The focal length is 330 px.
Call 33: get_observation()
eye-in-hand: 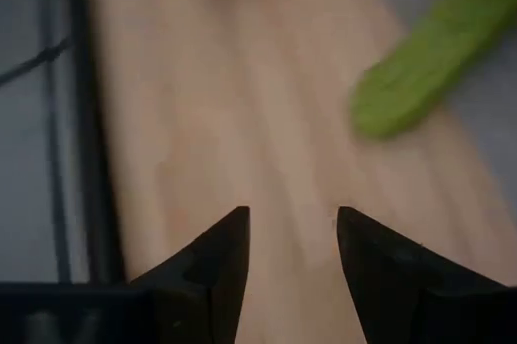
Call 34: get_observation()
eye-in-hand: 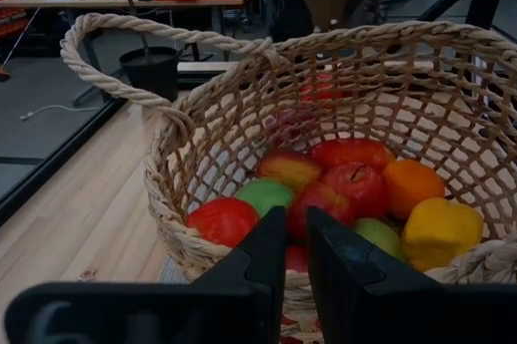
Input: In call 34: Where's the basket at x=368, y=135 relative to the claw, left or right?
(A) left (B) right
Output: B
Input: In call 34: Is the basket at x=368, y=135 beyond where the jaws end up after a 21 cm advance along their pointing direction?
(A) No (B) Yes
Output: B
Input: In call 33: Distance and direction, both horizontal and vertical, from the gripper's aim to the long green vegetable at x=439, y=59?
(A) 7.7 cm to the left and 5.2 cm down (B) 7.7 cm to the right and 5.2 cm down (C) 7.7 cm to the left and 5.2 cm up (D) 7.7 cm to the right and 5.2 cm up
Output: D
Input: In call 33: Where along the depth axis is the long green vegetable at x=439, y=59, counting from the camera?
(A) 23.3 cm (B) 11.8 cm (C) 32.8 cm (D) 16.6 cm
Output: D
